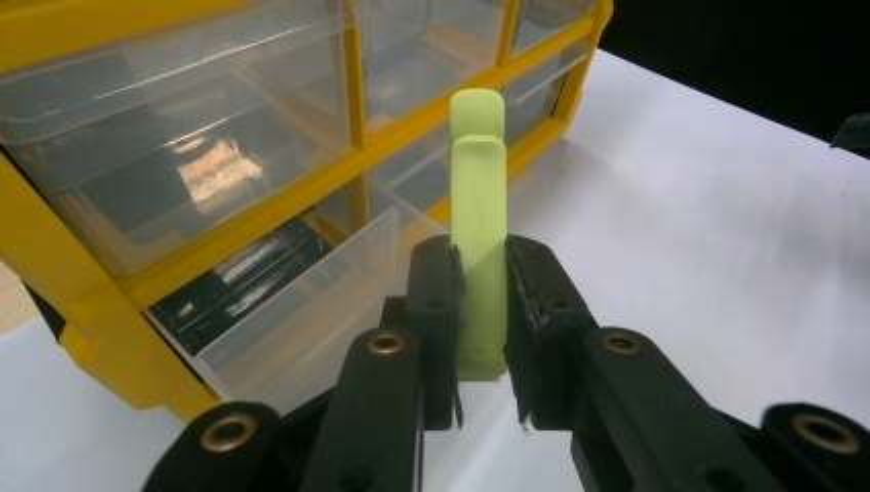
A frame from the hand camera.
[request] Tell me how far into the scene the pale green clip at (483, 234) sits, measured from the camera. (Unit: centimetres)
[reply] 9.0 centimetres.
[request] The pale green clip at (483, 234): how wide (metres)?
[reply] 0.011 metres.
